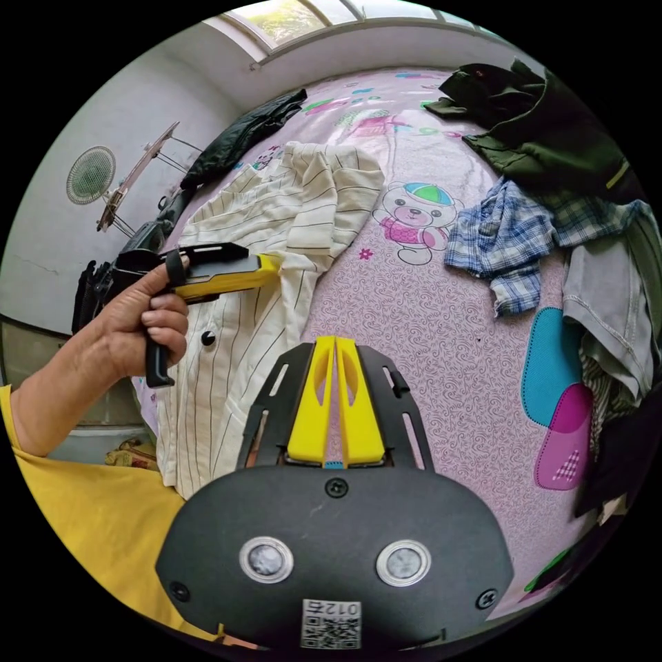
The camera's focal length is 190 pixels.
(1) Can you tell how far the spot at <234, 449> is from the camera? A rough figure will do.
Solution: 18 cm.
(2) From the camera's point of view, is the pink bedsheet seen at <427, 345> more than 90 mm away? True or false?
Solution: True.
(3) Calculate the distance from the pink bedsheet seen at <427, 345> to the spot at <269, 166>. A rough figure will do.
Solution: 47 cm.
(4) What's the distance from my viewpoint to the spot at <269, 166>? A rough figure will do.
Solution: 32 cm.
